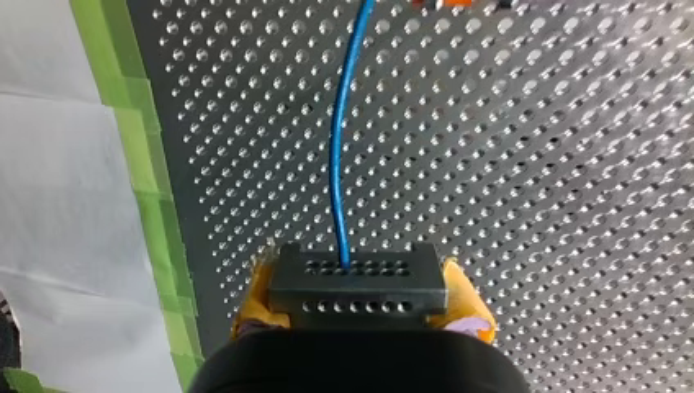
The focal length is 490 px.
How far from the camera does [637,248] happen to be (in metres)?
0.38

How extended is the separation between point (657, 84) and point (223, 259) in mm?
382

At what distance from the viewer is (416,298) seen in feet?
0.39

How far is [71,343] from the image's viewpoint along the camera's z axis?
0.63m

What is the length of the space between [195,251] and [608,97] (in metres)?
0.38

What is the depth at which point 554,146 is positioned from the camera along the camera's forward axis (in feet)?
1.16

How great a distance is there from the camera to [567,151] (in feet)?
1.15

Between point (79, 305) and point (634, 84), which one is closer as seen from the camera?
point (634, 84)

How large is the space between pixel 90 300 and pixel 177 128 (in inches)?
11.05

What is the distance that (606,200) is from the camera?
36.2 centimetres

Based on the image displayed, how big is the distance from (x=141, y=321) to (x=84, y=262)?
9.0 centimetres

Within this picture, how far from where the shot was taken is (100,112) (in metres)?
0.43

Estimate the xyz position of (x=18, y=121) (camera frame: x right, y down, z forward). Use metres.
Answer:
(-0.305, -0.081, 0.456)

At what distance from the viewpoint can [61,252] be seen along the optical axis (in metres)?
0.54

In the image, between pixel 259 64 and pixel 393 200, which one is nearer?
pixel 259 64

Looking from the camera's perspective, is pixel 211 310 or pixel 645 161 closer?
pixel 645 161

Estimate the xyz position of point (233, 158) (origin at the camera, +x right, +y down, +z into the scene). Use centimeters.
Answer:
(-9.8, -4.4, 41.7)

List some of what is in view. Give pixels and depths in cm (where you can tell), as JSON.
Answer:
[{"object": "blue cable", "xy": [336, 164]}, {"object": "connector", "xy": [357, 277], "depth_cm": 12.5}, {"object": "perforated counter", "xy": [508, 164], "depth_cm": 36.5}]
